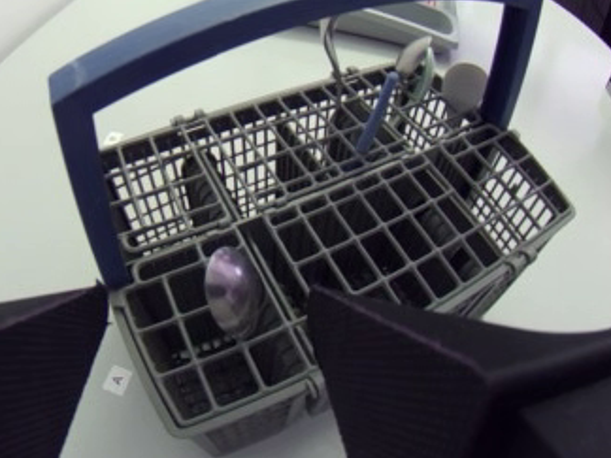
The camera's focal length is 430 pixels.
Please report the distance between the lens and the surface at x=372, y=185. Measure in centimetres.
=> 19.4 centimetres
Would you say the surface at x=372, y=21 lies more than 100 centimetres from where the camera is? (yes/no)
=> no
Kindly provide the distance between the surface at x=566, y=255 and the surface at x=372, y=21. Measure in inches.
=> 13.5 inches
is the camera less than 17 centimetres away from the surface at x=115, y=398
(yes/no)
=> no
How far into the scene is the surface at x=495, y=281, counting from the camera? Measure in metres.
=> 0.178 metres
